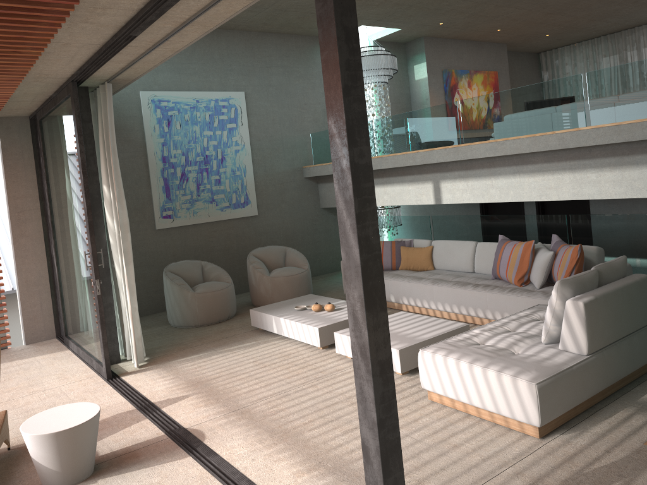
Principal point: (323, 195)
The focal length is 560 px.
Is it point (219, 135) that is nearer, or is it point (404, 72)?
point (219, 135)

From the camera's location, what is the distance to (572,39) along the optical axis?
12882 millimetres

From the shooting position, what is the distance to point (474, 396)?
3.73 meters

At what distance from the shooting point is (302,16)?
879 cm

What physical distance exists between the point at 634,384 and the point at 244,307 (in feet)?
17.1

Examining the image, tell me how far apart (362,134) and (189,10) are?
2.03 metres

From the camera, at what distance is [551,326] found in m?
3.93

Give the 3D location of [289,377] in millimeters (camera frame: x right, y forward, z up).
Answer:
(-301, 4976, -1620)

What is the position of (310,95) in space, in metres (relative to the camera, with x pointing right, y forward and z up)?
(-0.23, 10.02, 1.79)

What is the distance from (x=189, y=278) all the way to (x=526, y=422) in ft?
16.9

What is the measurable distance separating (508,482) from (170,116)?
6.94m

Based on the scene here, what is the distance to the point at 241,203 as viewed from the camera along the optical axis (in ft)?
29.8

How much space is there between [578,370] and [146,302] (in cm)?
625

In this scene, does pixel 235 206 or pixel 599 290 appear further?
pixel 235 206

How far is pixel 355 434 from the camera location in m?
3.75

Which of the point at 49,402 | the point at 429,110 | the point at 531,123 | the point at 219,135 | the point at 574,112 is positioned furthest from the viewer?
the point at 219,135

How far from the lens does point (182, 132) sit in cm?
856

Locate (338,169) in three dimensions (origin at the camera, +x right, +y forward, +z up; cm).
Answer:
(6, 235, 11)

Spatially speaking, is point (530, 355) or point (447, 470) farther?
point (530, 355)

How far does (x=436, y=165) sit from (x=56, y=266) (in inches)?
201

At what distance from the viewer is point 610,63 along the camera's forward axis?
12.7 m

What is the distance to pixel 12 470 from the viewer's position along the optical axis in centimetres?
380

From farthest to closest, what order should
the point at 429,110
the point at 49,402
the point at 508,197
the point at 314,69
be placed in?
the point at 314,69 > the point at 429,110 > the point at 508,197 > the point at 49,402
